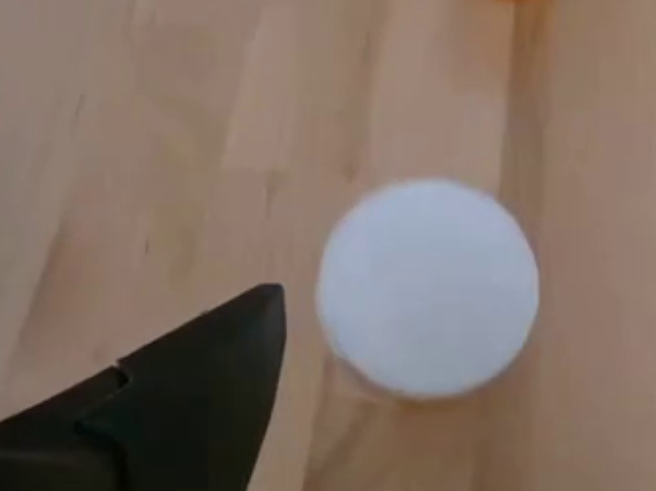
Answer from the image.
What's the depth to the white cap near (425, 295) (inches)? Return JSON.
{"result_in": 4.8}
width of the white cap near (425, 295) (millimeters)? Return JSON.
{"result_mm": 42}
